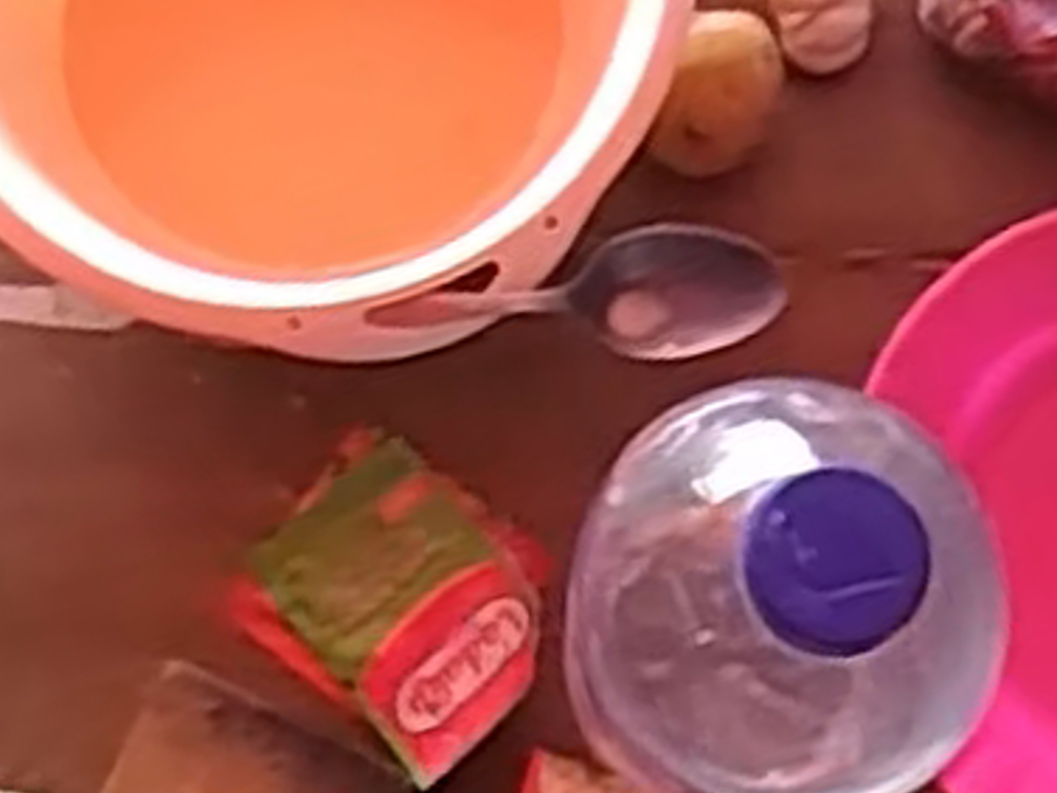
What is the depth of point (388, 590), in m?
0.619
